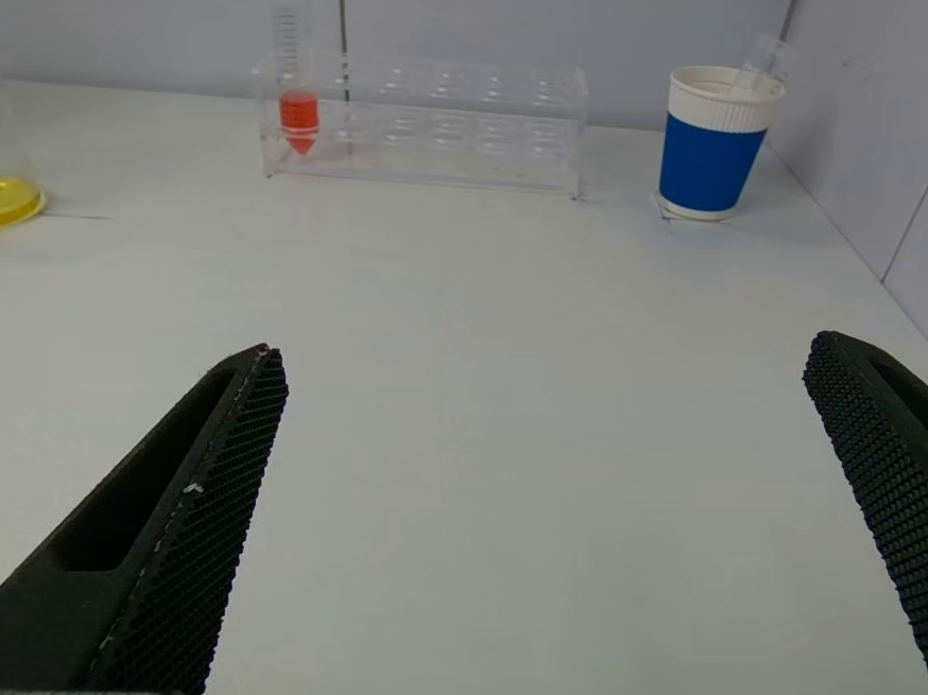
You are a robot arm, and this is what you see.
**Question:** I'd like to know the width of the blue paper cup. (Unit: inches)
**Answer:** Close to 2.5 inches.

**Question:** What's the biggest dimension of the blue paper cup? (Unit: inches)
**Answer:** I make the blue paper cup about 4.3 inches.

**Question:** Report the depth value at the blue paper cup. (Unit: inches)
**Answer:** 17.9 inches, roughly.

